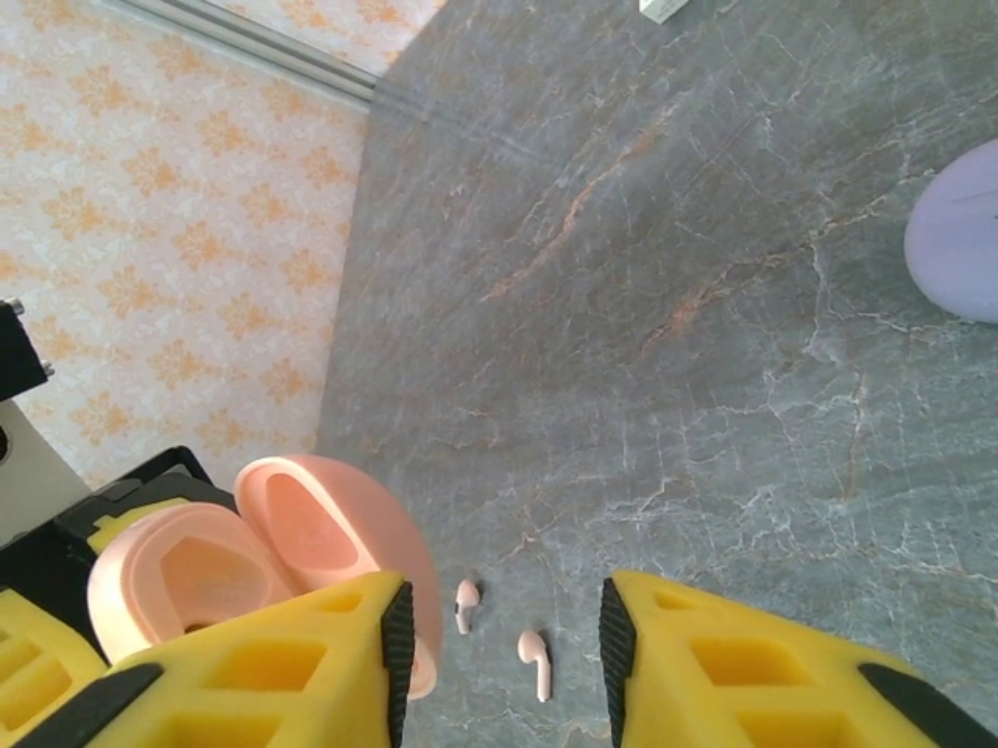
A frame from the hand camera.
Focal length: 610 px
### Give the lateral move that would center the gripper on the lilac round case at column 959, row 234.
Options: left by 12.0 centimeters | right by 12.0 centimeters
right by 12.0 centimeters

### What's the distance to the lilac round case from the camera position?
Options: 9.2 centimeters | 16.0 centimeters | 27.7 centimeters
16.0 centimeters

### My camera shows the lilac round case; should I move up or down in this frame to point straight at it?
Options: down | up
up

